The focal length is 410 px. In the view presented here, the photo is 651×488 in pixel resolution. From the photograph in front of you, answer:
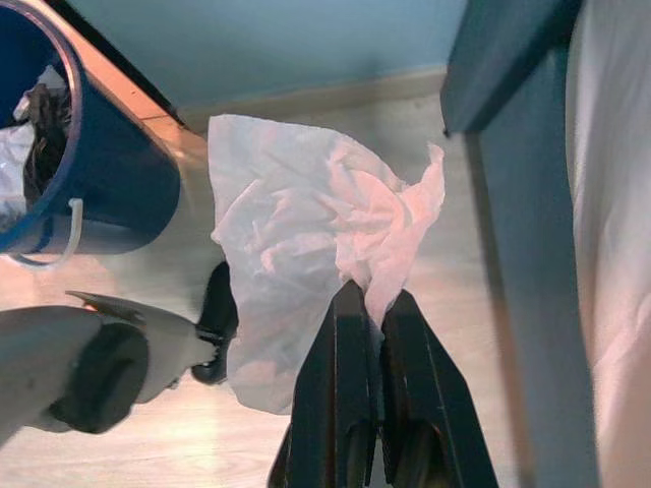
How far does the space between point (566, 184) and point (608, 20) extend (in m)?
0.126

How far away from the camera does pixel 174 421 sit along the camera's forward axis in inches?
26.24

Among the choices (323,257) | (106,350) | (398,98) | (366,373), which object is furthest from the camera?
(398,98)

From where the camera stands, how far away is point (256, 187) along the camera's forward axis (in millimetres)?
128

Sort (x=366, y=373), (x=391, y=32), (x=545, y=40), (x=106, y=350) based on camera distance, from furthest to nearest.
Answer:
(x=391, y=32)
(x=545, y=40)
(x=106, y=350)
(x=366, y=373)

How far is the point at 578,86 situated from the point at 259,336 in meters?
0.334

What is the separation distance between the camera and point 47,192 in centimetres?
43.4

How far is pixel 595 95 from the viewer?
30.4 cm

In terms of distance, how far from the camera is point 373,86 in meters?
0.653

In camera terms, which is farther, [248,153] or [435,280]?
[435,280]

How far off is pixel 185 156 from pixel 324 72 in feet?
0.931

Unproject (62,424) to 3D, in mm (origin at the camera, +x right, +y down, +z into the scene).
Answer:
(-180, 128, 282)

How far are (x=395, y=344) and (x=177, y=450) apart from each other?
715 millimetres

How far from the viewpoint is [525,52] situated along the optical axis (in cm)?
40.6

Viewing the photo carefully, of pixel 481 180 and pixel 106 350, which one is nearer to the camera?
pixel 106 350

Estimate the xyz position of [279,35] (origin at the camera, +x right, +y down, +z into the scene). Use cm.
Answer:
(-5.8, -25.6, 51.9)

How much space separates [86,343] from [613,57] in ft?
1.375

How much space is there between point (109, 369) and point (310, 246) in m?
0.256

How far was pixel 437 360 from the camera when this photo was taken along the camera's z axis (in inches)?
2.86

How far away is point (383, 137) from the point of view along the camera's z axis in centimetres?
68.4

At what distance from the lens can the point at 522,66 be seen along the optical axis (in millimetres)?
429

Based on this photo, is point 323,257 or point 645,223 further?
point 645,223

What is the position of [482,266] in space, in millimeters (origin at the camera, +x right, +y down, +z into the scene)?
(244, 45, 639)
